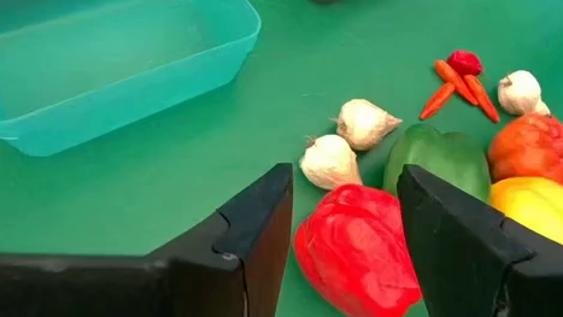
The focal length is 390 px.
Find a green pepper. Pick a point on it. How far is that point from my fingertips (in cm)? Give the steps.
Where the fingertips would meet: at (337, 185), depth ≈ 11.0 cm
Green pepper: at (449, 154), depth ≈ 27.8 cm
Ahead = object depth - fingertip depth = 27.8 - 11.0 = 16.8 cm
Right of the fingertips ≈ 9.5 cm
Down from the fingertips ≈ 0.8 cm
Straight-line distance = √(ahead² + right² + down²) = √(16.8² + 9.5² + 0.8²) = 19.3 cm
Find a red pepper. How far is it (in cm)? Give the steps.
Pixel: (464, 60)
Edges: (449, 63), (480, 63)
Size in pixels = 480 - 449 = 31 px
Physical size ≈ 3.3 cm
Distance = focal length × physical size / size in pixels = 390 × 3.3 / 31 = 41.5 cm
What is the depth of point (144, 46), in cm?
32.5
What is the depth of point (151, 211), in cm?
26.6
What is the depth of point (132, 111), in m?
0.275
